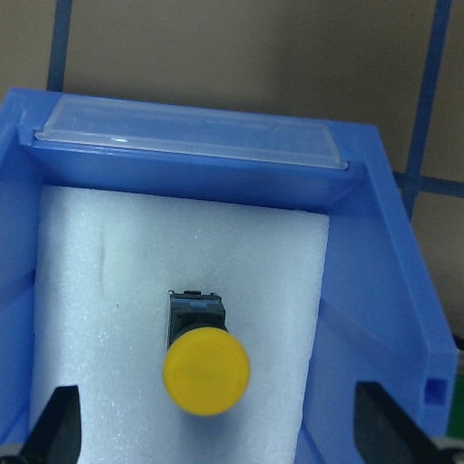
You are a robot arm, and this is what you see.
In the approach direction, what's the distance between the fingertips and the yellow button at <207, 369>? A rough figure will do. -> approximately 3 centimetres
